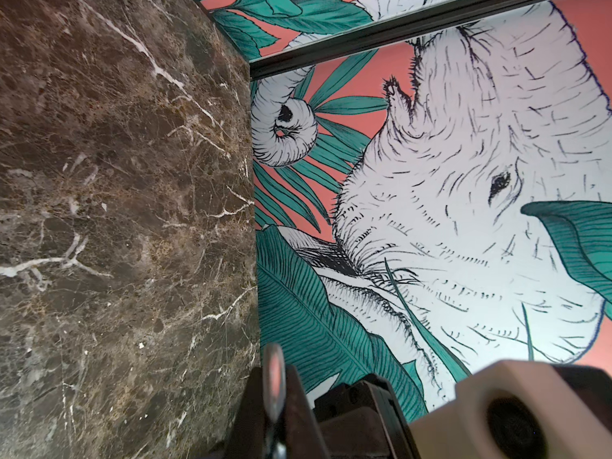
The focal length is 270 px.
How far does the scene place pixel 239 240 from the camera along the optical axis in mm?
538

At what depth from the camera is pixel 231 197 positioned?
512 mm

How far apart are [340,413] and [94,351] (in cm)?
24.7

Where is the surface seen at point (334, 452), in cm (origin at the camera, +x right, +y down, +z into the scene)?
(1.1, 8.9, 12.1)

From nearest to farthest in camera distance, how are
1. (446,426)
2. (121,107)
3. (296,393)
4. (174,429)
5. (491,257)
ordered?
(296,393) < (446,426) < (121,107) < (174,429) < (491,257)

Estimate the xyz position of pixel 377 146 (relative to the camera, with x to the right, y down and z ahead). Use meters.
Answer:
(0.150, -0.168, 0.613)

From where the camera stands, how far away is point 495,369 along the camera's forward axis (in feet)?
0.336

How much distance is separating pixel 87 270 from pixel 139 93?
205 mm

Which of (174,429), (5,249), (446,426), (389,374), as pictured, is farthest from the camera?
(389,374)

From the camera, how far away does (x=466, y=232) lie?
57.1cm

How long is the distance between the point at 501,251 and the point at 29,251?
684mm

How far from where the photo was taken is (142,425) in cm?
30.3

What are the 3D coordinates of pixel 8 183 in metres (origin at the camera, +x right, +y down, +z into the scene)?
(-0.235, -0.034, 0.187)

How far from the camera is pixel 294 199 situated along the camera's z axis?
665mm

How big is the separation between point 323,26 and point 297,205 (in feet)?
1.177

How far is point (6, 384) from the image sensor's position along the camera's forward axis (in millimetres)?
184

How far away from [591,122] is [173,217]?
0.693m

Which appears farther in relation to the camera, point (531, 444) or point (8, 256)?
point (8, 256)

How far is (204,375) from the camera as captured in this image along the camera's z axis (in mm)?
417

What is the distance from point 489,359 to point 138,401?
595 mm

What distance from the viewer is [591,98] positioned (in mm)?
521

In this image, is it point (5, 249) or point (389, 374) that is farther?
point (389, 374)

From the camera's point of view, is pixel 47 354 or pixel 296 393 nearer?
pixel 296 393
